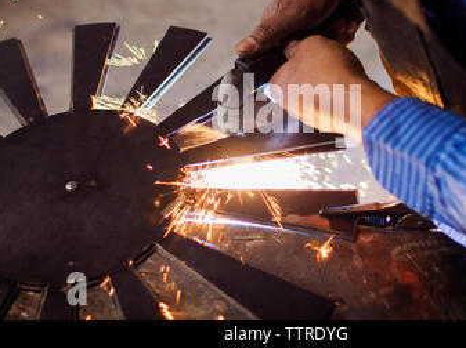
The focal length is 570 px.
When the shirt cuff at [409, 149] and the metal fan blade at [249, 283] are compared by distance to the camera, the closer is the shirt cuff.
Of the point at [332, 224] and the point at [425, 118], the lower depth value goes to the point at [425, 118].
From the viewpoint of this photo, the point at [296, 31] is eighty centimetres away.
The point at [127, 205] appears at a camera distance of seventy centimetres.
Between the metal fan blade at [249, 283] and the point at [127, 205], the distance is nineteen centimetres.
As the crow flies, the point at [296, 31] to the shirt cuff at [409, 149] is thirty-three centimetres.
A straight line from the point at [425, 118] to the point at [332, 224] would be twenty-two centimetres long.
